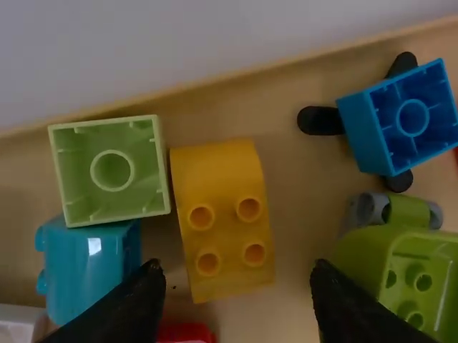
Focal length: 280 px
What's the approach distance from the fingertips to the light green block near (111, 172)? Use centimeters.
1.4 centimeters
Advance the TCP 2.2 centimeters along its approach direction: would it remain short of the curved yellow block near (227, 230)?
No
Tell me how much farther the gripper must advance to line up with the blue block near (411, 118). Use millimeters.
32 millimeters
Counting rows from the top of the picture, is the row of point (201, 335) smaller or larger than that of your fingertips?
Larger
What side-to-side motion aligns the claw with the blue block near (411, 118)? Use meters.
Right: 0.065 meters
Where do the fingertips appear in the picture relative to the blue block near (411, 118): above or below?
Below
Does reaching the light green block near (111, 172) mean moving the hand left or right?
Left
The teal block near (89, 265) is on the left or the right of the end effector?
Left
